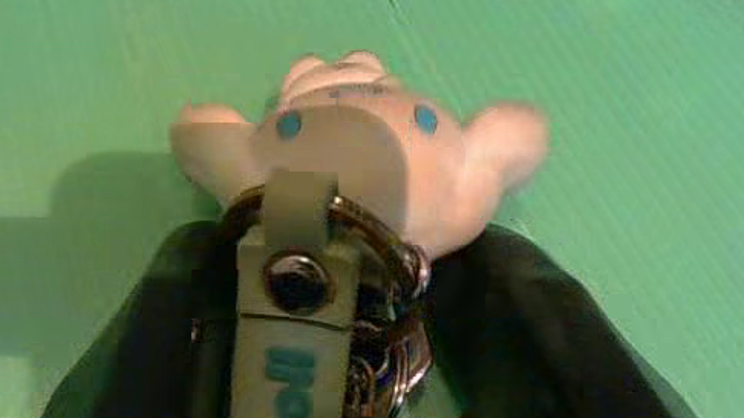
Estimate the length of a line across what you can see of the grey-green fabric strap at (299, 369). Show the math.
True size ≈ 1.5 cm
Edges: (233, 366), (344, 372)
Apparent size = sqrt((344 - 233)^2 + (372 - 366)^2) = 111 px
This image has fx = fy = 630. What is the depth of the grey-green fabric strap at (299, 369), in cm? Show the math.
Distance = focal length * true size / apparent size = 630 * 1.5 / 111 = 8.5 cm
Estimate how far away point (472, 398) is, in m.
0.08
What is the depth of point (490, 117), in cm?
10.6
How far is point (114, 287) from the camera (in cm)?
9.4
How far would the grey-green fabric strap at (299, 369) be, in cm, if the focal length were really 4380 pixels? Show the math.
Distance = focal length * true size / apparent size = 4380 * 1.5 / 111 = 59.2 cm
